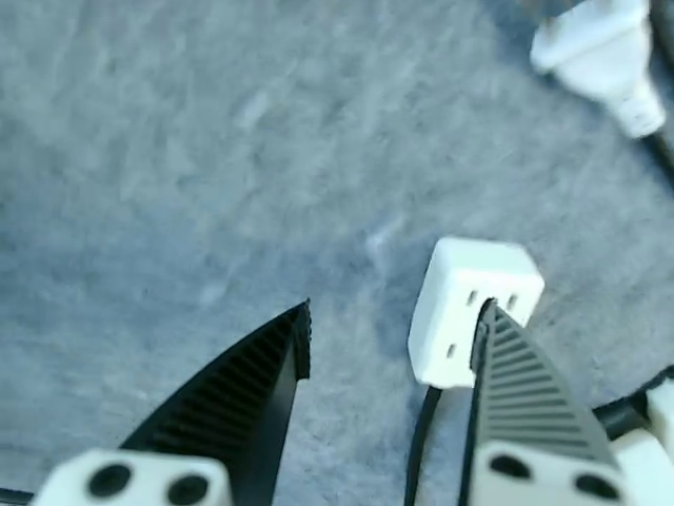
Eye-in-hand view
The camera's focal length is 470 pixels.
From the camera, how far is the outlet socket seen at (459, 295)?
approx. 14.3 cm
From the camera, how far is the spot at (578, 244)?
approx. 16.1 cm
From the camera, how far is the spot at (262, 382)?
approx. 10.1 cm
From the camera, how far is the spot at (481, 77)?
approx. 12.8 cm
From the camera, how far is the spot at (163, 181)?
approx. 13.3 cm
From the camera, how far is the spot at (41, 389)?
approx. 17.0 cm
